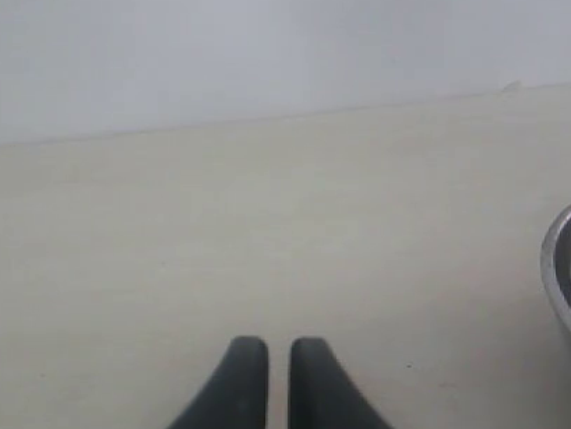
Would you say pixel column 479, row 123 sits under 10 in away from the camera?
Nope

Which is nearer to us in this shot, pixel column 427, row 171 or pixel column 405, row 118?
The nearer one is pixel column 427, row 171.

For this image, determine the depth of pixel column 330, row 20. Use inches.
Close to 26.8 in.

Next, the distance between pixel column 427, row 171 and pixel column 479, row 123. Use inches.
Close to 4.5 in.

